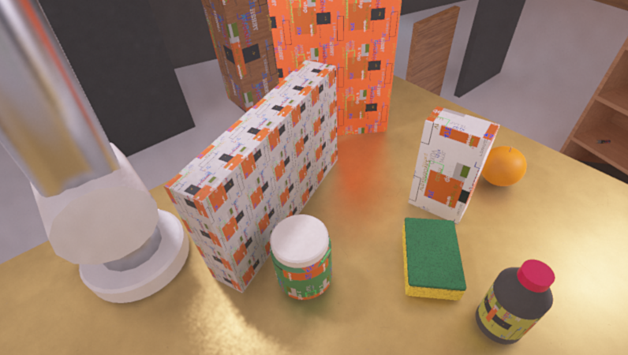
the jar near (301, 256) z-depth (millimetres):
395
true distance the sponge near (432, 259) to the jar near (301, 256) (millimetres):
183
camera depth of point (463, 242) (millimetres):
505
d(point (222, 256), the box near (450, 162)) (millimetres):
325
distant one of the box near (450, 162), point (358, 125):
point (358, 125)
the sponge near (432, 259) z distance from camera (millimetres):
452
